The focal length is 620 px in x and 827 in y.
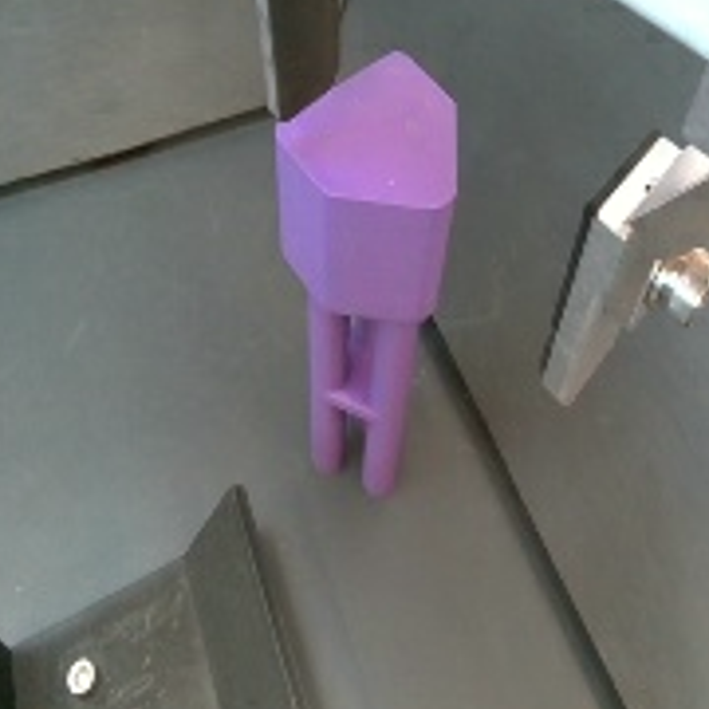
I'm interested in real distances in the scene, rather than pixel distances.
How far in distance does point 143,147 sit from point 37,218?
0.07 m

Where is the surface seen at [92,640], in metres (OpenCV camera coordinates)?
(-0.106, 0.087, 0.257)

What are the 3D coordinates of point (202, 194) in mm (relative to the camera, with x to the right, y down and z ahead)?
(-92, -73, 379)

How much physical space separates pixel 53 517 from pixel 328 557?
0.13 m

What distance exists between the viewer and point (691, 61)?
267 mm

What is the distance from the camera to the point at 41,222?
363 millimetres

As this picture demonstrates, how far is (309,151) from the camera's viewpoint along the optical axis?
0.18 meters

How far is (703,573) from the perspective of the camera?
9.35 inches

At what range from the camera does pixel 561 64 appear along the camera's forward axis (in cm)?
30.5

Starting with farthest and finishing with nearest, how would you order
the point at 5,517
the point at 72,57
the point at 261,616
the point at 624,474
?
the point at 72,57 → the point at 5,517 → the point at 624,474 → the point at 261,616

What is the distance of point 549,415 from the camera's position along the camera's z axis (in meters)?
0.28

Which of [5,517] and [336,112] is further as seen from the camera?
[5,517]

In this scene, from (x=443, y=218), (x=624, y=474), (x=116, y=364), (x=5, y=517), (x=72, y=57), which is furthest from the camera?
(x=72, y=57)

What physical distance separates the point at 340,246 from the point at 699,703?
19.2 centimetres

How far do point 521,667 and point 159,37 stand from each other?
0.33 meters

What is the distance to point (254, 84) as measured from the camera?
401mm

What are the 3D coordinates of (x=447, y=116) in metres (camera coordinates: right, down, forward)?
(0.029, -0.056, 0.190)

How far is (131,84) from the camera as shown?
37.7 cm

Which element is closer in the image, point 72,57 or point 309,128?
point 309,128

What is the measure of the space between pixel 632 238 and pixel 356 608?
0.20 m

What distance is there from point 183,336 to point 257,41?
16.1 centimetres

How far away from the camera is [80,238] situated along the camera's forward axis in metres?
0.36

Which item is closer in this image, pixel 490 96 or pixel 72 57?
pixel 490 96
